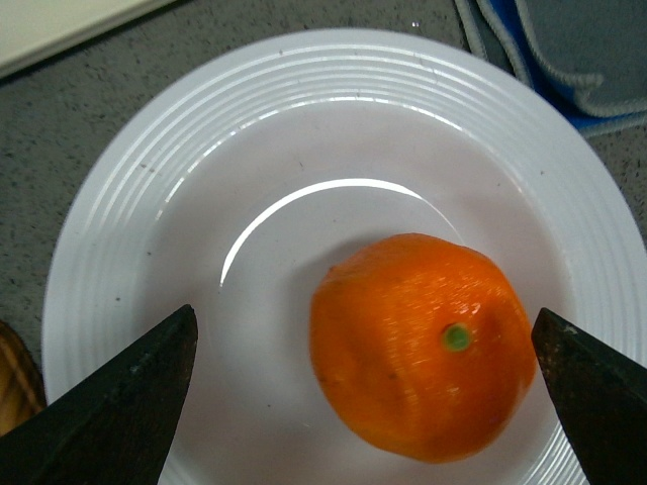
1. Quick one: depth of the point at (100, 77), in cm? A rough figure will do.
20
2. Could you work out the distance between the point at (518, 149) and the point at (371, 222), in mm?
66
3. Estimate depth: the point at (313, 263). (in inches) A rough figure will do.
7
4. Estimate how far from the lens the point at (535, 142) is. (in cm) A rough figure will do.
16
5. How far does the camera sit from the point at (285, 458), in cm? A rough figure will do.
15
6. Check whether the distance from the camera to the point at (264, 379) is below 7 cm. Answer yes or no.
no
